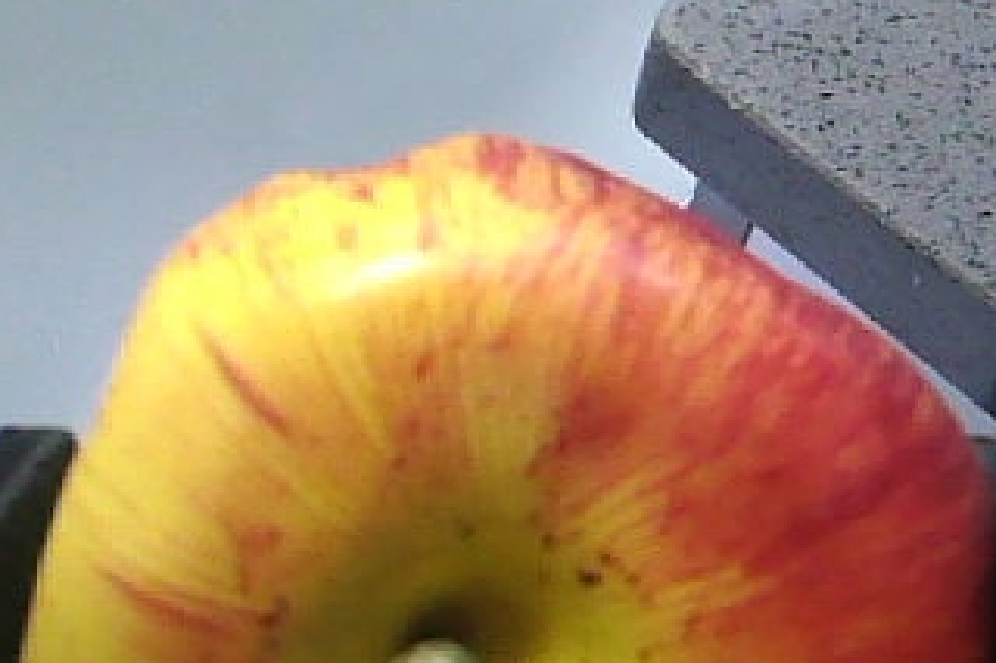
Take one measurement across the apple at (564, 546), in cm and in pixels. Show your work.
Actual size: about 6.2 cm
Opposite edges: (48, 546), (991, 546)
Apparent size = 991 - 48 = 943 px
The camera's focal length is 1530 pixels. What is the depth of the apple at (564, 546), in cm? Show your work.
Depth = focal length * actual size / apparent size = 1530 * 6.2 / 943 = 10.1 cm
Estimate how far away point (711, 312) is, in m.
0.098
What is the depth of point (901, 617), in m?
0.094
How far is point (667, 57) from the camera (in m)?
0.352
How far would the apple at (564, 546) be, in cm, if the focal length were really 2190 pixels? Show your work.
Depth = focal length * actual size / apparent size = 2190 * 6.2 / 943 = 14.4 cm
